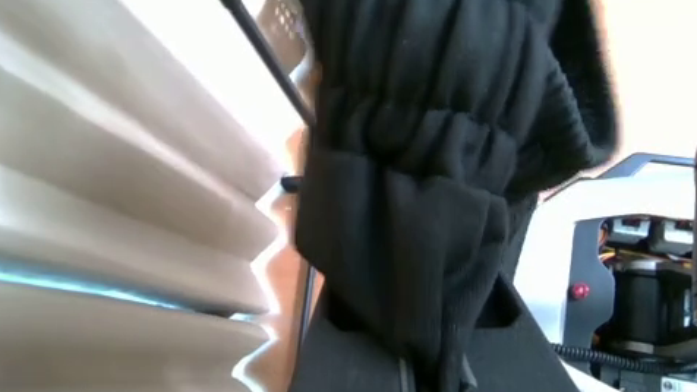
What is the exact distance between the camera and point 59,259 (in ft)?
2.001

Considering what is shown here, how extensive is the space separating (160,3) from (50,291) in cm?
45.0

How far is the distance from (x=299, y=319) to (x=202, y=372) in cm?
29.6

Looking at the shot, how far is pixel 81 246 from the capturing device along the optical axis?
640 mm

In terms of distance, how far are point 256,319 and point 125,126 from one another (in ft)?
2.084

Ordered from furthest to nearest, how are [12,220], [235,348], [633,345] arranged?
[235,348] → [633,345] → [12,220]

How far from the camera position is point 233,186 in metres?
1.036

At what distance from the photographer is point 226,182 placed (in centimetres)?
100.5

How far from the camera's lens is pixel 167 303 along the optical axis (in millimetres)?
854

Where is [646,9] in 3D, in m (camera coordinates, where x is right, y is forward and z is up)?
(0.838, 1.304, 0.526)

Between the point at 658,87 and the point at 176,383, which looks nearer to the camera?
the point at 176,383

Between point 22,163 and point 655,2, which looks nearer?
point 22,163

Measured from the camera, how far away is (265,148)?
3.777ft

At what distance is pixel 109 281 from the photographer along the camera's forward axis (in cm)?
70.1

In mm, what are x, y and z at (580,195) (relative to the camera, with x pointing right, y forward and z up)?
(461, 923, 1)

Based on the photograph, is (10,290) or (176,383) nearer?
(10,290)

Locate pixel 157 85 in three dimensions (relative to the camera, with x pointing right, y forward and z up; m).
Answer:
(-0.299, 0.764, 0.173)

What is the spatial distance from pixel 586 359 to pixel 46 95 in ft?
3.025

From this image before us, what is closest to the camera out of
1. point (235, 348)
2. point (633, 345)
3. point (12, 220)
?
point (12, 220)

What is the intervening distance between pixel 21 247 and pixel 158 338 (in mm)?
326

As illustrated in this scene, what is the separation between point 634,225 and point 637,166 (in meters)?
0.124

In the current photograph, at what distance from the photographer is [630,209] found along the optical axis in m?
0.889

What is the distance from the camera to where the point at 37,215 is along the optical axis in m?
0.583
